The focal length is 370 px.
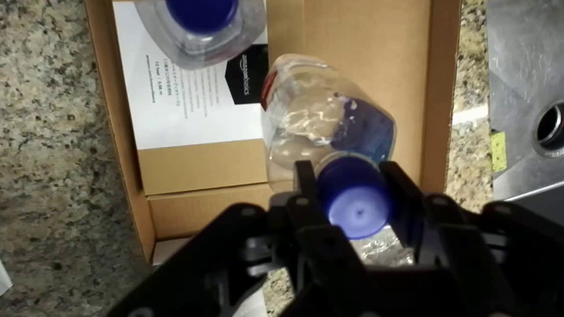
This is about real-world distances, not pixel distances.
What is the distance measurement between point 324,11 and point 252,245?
11.74 inches

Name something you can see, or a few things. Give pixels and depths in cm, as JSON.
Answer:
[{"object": "flat carton", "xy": [204, 169], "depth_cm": 35.6}, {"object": "metal sink", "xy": [522, 45], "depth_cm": 44.9}, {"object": "shallow brown cardboard tray", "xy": [445, 70], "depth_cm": 37.4}]

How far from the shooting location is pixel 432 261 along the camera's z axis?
0.386ft

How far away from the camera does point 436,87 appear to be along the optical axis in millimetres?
389

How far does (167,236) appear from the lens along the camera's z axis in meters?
0.400

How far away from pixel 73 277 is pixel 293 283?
14.94 inches

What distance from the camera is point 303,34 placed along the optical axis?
0.339 meters

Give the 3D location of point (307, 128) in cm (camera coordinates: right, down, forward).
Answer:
(1.3, -1.5, 18.8)

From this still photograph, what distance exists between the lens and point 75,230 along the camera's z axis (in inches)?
15.20

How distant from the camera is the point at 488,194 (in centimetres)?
47.4

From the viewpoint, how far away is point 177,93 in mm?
330

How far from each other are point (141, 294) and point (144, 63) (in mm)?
272

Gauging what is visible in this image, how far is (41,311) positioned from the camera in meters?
0.407

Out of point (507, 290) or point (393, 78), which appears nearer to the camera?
point (507, 290)

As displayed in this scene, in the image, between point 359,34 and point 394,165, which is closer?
point 394,165

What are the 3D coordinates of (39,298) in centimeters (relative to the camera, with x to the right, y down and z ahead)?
(-26.1, 15.1, 40.2)

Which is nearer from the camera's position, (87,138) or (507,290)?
(507,290)

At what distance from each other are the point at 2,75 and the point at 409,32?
0.387 metres
